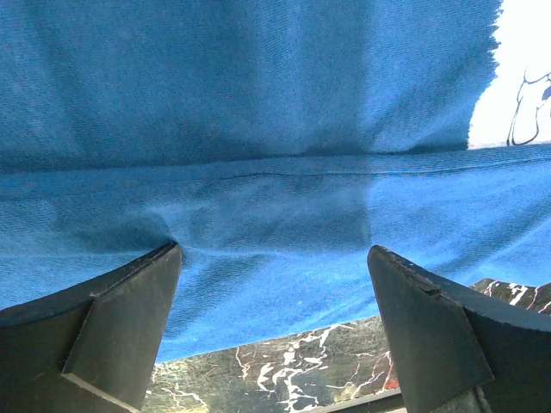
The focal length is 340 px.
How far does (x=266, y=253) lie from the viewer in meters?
0.15

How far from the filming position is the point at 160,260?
12.6 centimetres

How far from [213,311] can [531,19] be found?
176 mm

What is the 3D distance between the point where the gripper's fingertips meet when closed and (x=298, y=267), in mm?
19

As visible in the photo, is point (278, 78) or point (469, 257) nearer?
point (278, 78)

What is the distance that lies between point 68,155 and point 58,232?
0.03 meters

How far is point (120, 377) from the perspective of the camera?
0.10 meters

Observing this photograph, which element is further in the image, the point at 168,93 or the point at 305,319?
the point at 305,319

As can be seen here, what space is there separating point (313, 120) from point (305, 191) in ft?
0.09

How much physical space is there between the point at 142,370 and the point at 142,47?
0.340 feet

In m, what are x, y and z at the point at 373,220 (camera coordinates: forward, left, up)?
(0.152, -0.044, -0.005)

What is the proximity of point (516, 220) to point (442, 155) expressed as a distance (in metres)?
0.07

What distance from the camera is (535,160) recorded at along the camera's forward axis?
15.1 cm

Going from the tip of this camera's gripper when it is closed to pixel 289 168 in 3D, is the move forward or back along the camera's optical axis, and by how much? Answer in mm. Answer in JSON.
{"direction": "back", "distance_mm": 20}

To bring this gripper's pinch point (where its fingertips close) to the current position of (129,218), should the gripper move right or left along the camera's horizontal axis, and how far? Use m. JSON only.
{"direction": "left", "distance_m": 0.054}

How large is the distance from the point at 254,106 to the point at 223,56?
0.02m

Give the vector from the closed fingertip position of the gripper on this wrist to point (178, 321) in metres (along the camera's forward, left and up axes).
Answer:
(0.016, 0.046, -0.036)

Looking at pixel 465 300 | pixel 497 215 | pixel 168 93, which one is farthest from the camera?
pixel 497 215

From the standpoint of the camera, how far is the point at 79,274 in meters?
0.14

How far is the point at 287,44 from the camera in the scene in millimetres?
106

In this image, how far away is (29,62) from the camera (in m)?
0.10

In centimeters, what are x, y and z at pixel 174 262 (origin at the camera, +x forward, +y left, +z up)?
(14.2, 4.4, -2.3)

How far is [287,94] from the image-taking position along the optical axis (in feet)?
0.38

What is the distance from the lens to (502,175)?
0.15 m

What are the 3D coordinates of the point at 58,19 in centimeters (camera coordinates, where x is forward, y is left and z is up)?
(9.2, 6.0, 5.3)

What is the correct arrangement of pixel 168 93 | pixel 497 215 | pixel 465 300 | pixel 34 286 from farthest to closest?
pixel 497 215 → pixel 34 286 → pixel 168 93 → pixel 465 300

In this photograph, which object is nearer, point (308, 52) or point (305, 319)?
point (308, 52)
